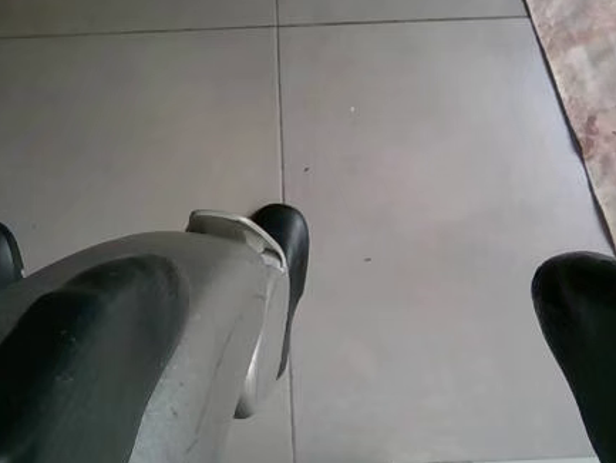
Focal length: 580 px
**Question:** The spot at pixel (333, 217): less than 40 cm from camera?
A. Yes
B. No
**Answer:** B

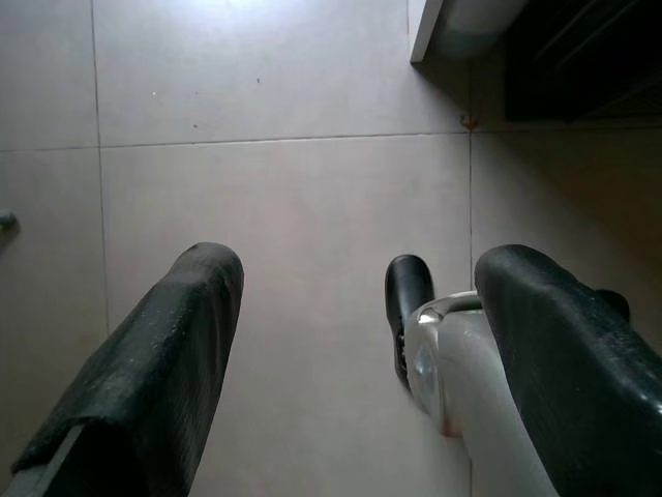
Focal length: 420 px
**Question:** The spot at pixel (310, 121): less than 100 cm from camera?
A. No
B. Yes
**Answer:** B

